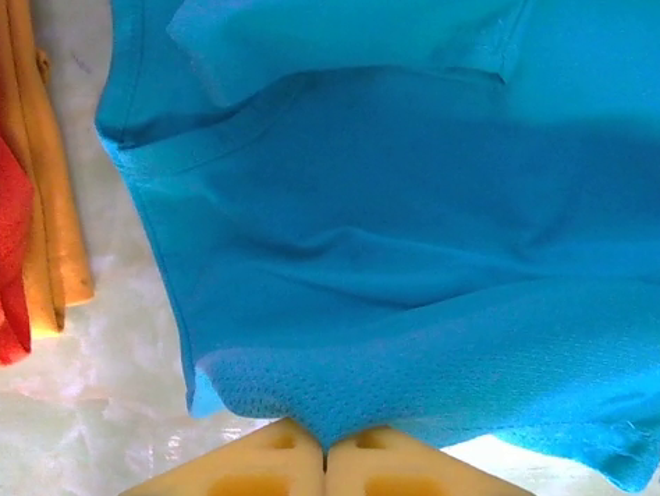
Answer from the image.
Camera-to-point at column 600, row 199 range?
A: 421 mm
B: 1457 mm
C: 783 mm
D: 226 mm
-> D
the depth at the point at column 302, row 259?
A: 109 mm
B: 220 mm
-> B
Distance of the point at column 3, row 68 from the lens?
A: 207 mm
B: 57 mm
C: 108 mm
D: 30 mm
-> A
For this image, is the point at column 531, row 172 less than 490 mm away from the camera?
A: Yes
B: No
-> A
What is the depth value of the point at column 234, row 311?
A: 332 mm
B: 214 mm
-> B
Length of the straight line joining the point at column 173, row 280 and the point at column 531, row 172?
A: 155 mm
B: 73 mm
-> A
